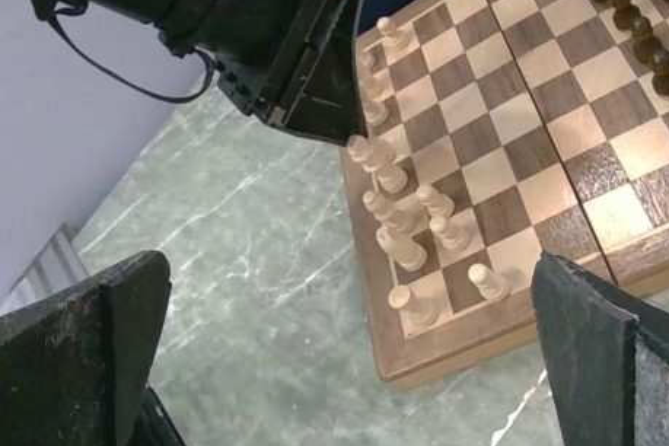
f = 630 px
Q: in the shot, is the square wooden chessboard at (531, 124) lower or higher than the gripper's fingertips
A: Higher
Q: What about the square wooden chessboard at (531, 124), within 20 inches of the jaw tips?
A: Yep
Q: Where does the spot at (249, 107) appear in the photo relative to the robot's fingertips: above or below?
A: Above
